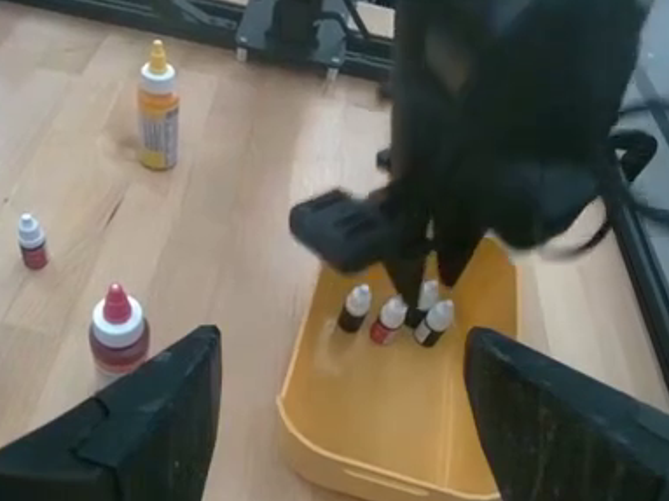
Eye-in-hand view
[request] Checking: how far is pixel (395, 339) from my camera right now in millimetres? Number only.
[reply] 451
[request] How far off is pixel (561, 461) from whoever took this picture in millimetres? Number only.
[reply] 76
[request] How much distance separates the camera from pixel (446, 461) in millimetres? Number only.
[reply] 394
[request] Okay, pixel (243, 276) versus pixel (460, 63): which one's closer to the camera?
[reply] pixel (460, 63)
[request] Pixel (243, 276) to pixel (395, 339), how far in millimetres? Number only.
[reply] 132
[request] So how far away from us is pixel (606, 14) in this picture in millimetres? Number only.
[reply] 205
